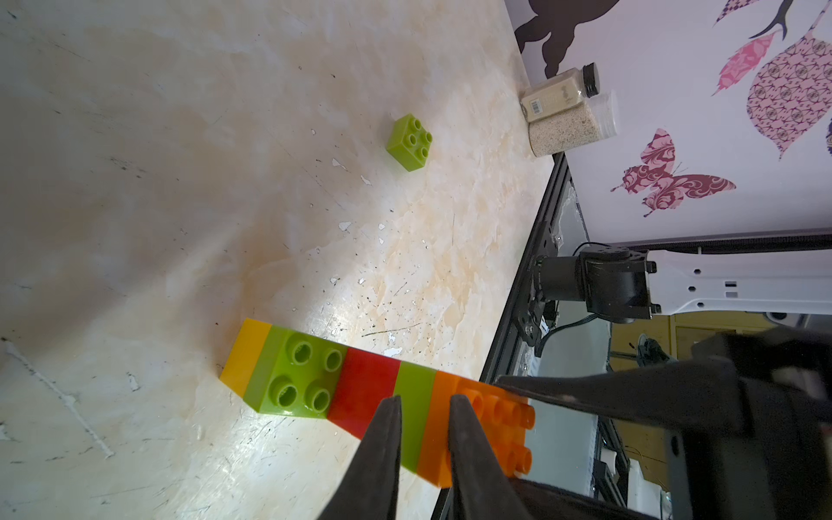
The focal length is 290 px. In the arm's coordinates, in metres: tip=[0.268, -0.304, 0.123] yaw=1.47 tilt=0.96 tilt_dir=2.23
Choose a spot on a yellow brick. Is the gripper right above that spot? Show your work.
Yellow brick: at (244, 356)
Spot straight below the gripper: (325, 376)
Offset right in the picture ≈ -0.025 m
Offset up in the picture ≈ 0.008 m
Picture right, in the arm's axes = (cos(yaw), sin(yaw)) = (cos(1.47), sin(1.47)) = (0.101, 0.995)
Picture up, in the arm's axes = (-sin(yaw), cos(yaw)) = (-0.995, 0.101)
Move = offset right * picture right + offset up * picture up = -0.025 * (0.101, 0.995) + 0.008 * (-0.995, 0.101) = (-0.010, -0.024) m
Target = tip + move = (0.268, -0.304) + (-0.010, -0.024) = (0.258, -0.328) m
Distance to move = sqrt((-0.010)^2 + (-0.024)^2) = 0.026 m
Lined up (within 0.02 m)? 0.026 >= 0.02, so no
